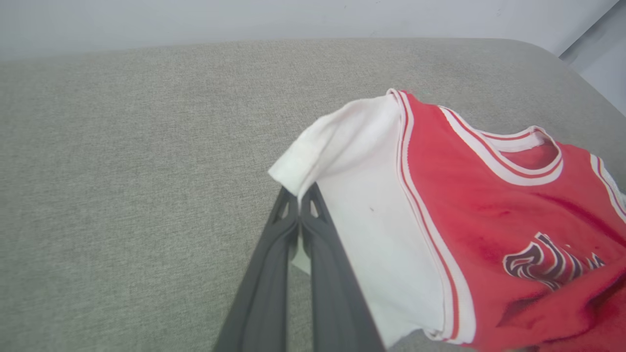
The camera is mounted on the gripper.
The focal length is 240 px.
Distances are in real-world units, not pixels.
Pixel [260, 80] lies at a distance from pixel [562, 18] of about 961 mm.
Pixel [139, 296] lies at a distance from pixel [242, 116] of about 157 mm.
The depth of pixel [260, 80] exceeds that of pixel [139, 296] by 116 mm.
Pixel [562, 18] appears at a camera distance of 652 mm.
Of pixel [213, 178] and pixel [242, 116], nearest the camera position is pixel [213, 178].
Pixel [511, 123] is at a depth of 275 mm.
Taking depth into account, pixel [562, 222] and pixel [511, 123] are 130 mm apart.
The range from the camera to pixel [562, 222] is 195 mm.
